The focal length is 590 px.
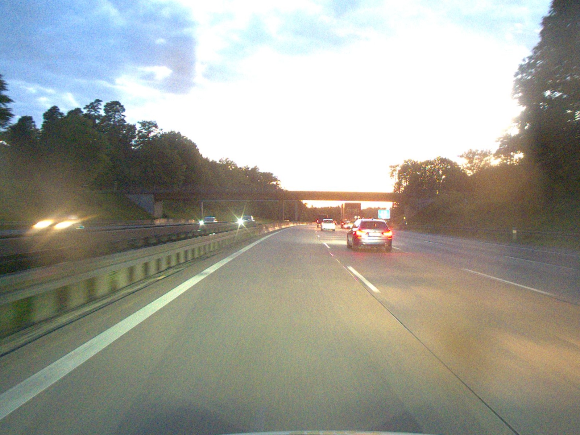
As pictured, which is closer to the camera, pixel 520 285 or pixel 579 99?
pixel 520 285

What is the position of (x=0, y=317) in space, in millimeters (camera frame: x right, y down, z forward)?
(-3683, 1210, 7537)

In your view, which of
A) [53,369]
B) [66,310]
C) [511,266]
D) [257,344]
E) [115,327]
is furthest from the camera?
[511,266]

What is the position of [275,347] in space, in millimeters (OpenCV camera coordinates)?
(-168, 1442, 6844)

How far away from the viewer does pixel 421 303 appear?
1030 centimetres

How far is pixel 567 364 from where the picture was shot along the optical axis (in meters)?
6.10

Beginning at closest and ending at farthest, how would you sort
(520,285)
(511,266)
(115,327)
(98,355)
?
(98,355) < (115,327) < (520,285) < (511,266)

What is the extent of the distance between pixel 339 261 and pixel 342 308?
1024 centimetres

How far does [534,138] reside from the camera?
64.2m

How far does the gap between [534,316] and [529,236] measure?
112 ft

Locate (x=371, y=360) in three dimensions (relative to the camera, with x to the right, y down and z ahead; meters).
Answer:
(0.86, 1.44, 6.16)

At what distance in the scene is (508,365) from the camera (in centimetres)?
602

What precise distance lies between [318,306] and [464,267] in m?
9.70

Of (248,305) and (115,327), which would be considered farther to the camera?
(248,305)

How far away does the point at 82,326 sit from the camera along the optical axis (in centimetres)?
785

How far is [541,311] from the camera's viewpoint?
9.65 meters

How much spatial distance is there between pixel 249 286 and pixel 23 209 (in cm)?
6225

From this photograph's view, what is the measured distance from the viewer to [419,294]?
38.1 feet

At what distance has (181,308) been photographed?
9462 millimetres

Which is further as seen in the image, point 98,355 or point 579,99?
point 579,99

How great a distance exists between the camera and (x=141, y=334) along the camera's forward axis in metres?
7.40

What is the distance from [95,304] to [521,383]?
7.10 m

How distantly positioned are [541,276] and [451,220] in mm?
62477
